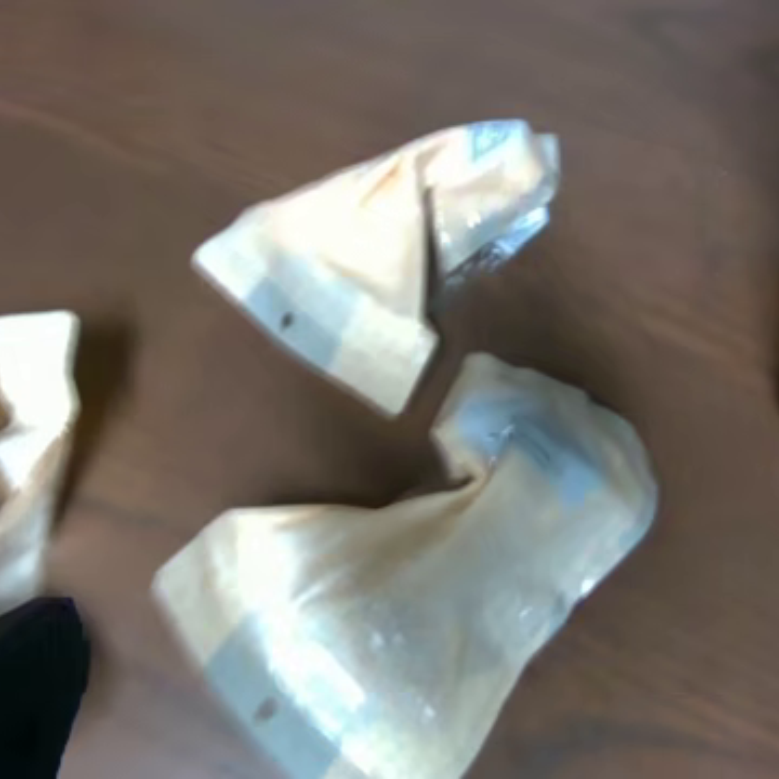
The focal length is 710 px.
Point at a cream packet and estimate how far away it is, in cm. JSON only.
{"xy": [364, 617], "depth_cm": 28.1}
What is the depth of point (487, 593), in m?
0.301
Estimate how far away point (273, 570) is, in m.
0.288
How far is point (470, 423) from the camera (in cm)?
30.2
